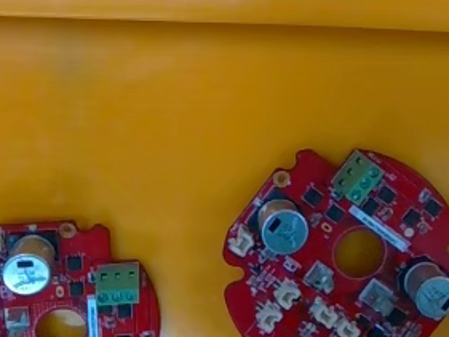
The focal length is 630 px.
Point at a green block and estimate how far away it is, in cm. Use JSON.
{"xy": [111, 281], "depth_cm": 23.3}
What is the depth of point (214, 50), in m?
0.222
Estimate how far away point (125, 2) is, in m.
0.154
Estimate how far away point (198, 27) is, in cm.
22.0
